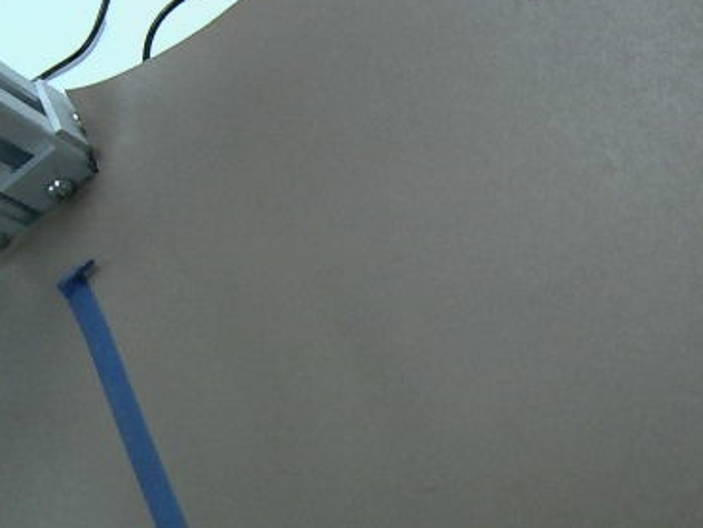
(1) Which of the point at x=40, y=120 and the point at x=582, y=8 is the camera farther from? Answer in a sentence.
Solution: The point at x=40, y=120 is the more distant one.
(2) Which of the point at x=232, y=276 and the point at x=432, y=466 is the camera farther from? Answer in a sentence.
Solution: The point at x=232, y=276 is the more distant one.
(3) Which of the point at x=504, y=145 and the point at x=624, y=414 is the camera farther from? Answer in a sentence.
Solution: The point at x=504, y=145 is the more distant one.
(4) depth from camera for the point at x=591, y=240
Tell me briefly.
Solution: Maybe 25.1 cm.
